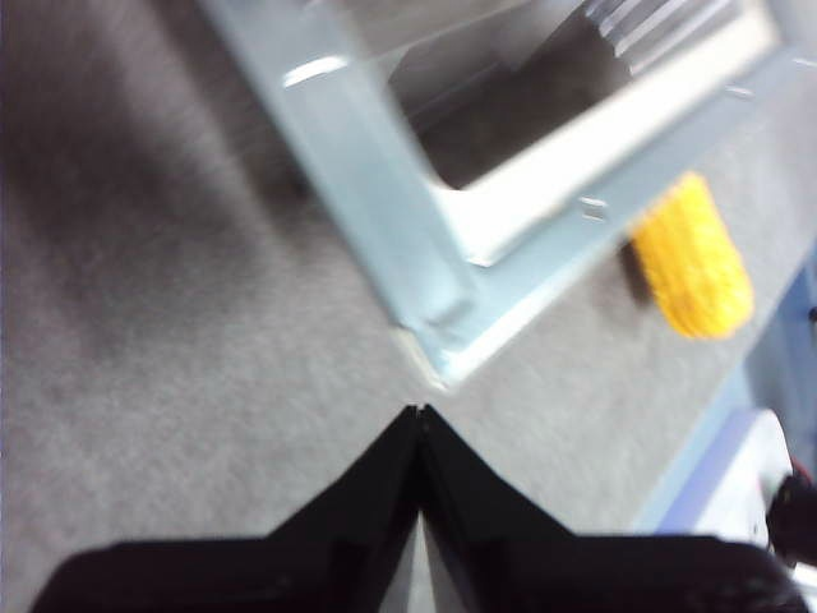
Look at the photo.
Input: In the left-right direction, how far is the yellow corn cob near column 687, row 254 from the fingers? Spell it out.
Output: Thirteen centimetres right
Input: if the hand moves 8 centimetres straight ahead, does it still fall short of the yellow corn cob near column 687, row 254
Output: Yes
